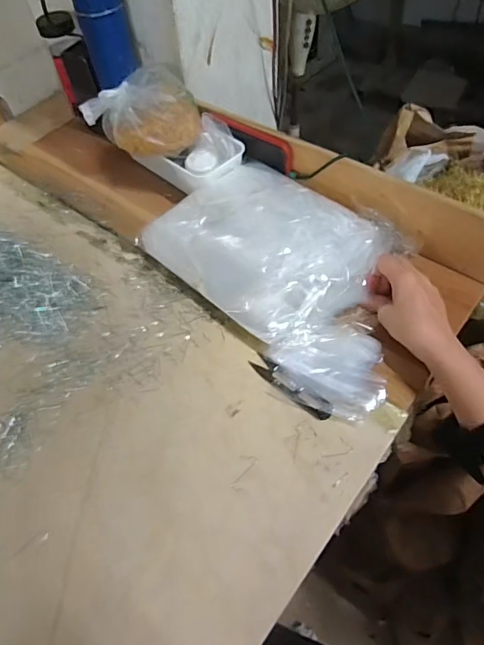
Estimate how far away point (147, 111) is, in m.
0.57
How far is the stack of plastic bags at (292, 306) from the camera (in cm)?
52.4
